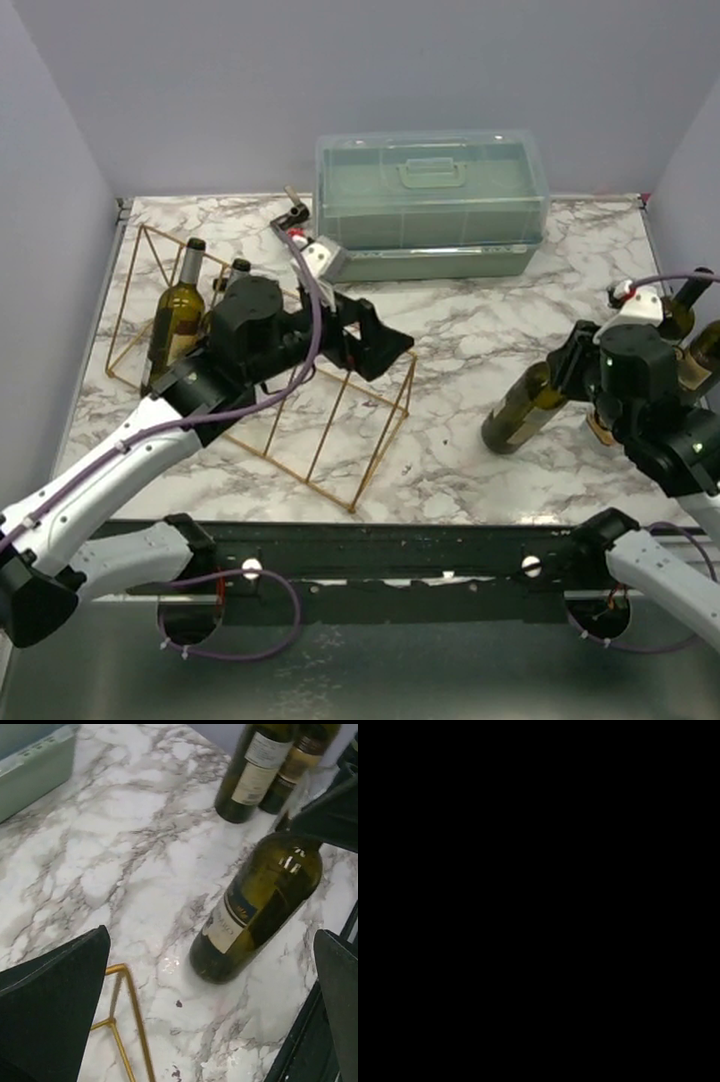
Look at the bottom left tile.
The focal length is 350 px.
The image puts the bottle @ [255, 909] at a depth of 33.9 centimetres.
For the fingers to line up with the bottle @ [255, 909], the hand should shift 3.5 centimetres to the right.
